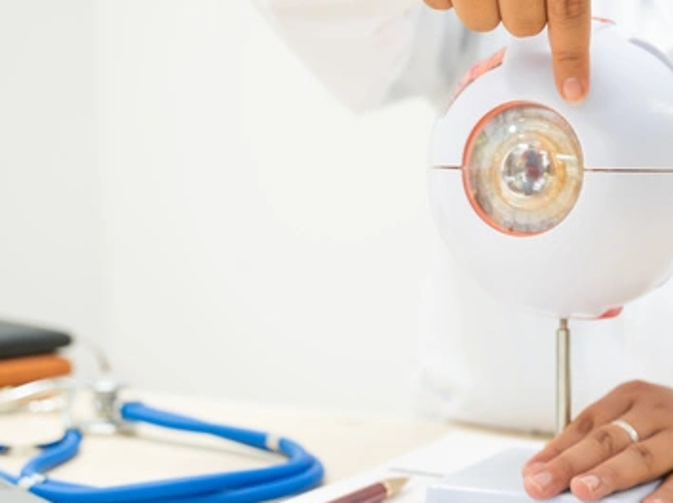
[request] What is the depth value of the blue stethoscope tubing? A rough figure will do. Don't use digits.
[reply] One thousand one hundred eighteen millimetres.
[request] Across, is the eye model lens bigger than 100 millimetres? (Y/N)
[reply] N.
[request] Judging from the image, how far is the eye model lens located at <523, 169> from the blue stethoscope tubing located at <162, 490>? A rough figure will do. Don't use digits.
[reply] Two hundred eighty-two millimetres.
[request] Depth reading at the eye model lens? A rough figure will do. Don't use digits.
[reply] One thousand thirty-four millimetres.
